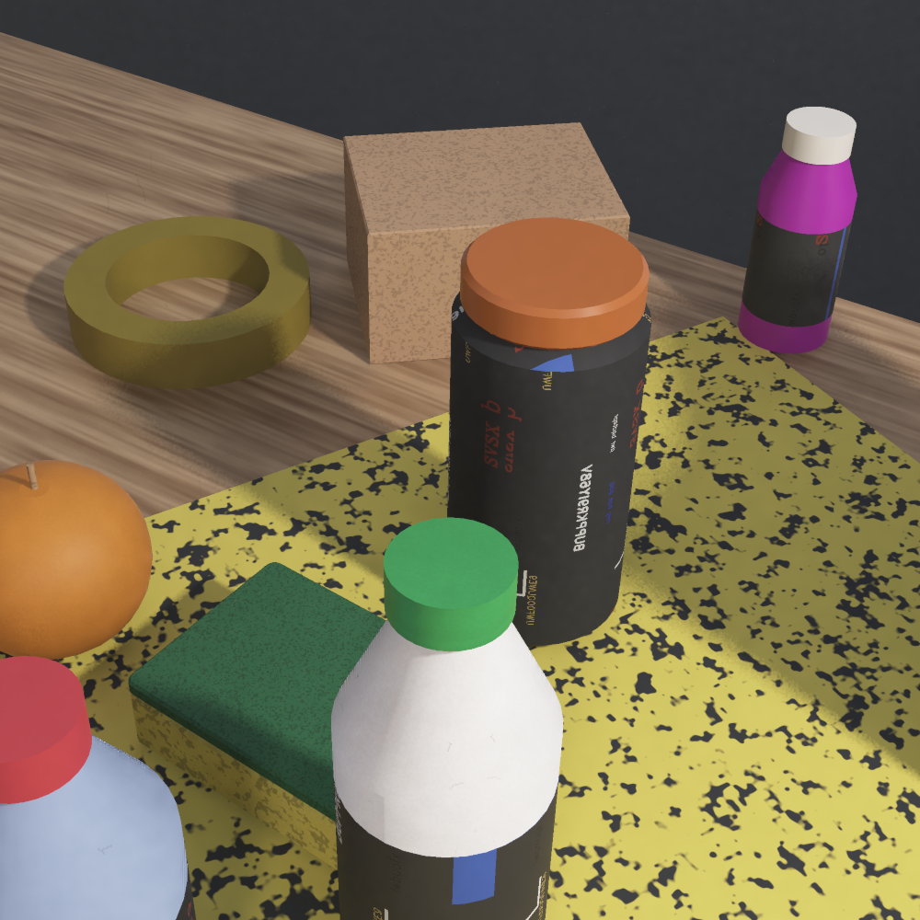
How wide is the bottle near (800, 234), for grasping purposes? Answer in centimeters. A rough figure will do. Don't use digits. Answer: four centimetres
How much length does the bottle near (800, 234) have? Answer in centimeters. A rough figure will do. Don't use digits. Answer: eleven centimetres
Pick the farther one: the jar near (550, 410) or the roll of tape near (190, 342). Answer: the roll of tape
